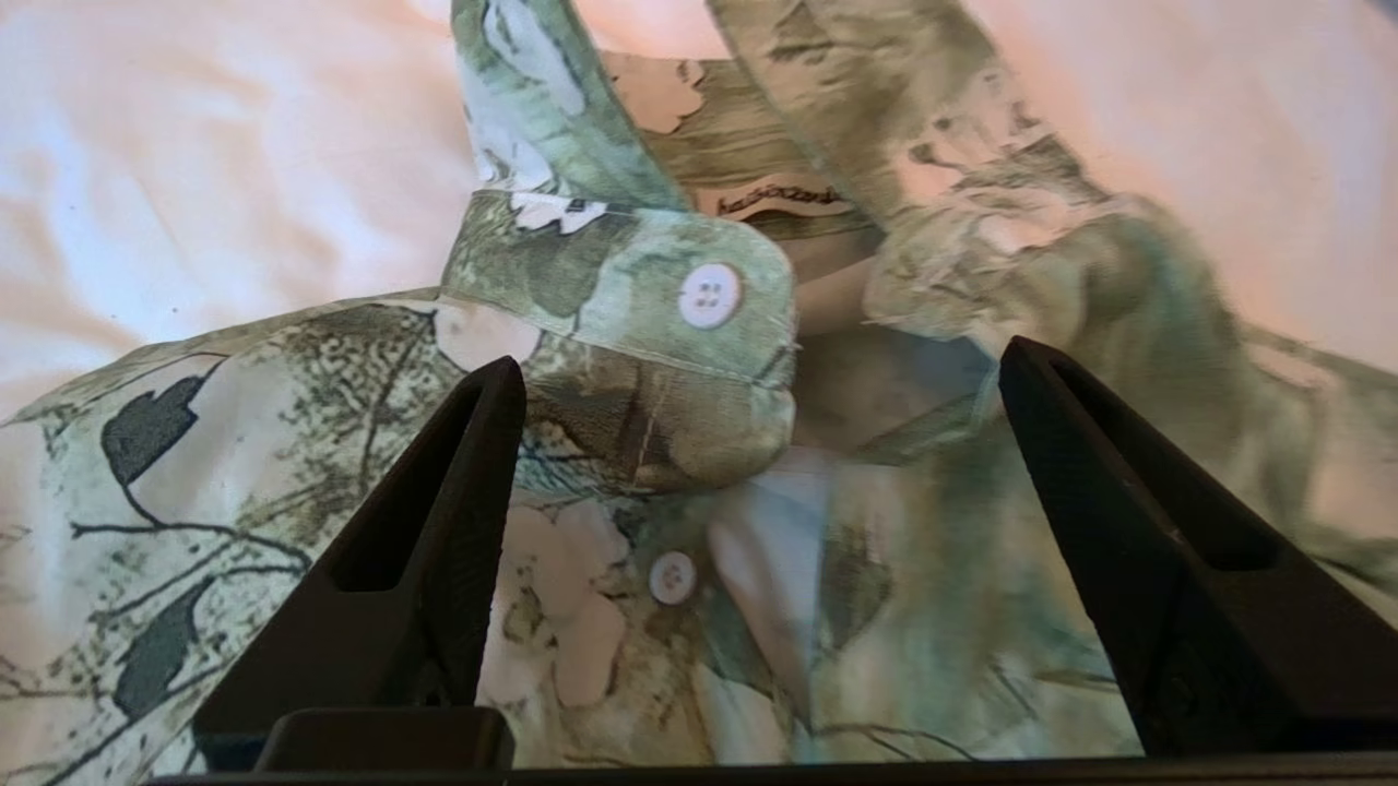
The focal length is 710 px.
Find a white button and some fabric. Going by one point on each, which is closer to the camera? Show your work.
White button: at (711, 293), depth ≈ 13.6 cm
Fabric: at (880, 192), depth ≈ 16.9 cm
Comparison: 13.6 < 16.9
Closer to the camera: white button
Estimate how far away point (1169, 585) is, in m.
0.085
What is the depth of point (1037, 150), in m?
0.191
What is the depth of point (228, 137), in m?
0.212
